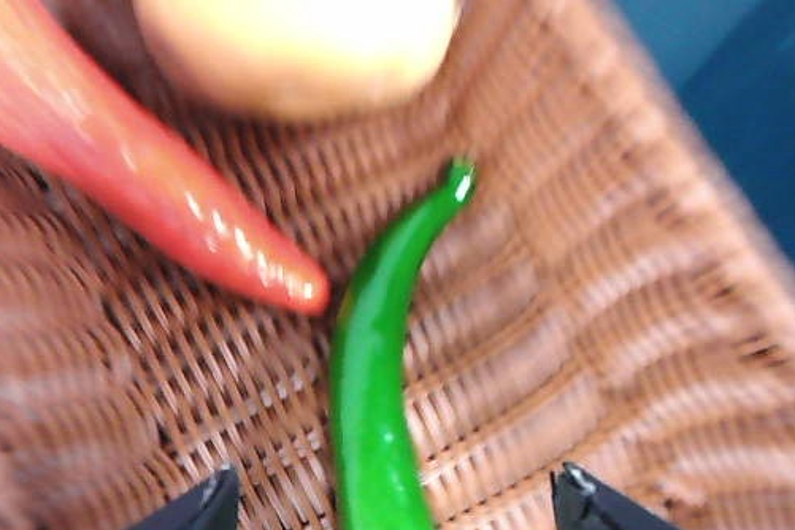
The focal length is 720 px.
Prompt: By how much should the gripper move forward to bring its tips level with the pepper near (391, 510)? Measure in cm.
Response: ~5.5 centimeters

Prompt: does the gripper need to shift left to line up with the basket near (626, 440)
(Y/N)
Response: N

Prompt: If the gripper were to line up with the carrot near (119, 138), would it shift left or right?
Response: left

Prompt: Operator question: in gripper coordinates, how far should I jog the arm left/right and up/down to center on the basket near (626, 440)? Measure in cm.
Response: 7.2 centimeters right and 3.8 centimeters down

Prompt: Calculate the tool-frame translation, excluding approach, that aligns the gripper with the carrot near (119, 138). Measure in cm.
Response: 7.8 centimeters left and 5.5 centimeters up

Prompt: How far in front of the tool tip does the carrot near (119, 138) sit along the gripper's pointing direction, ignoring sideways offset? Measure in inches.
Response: ~3.7 inches

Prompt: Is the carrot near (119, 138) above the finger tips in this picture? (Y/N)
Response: Y

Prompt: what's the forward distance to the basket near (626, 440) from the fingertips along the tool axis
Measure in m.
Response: ~0.090 meters

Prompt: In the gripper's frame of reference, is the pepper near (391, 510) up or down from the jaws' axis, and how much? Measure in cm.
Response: 4.1 centimeters down

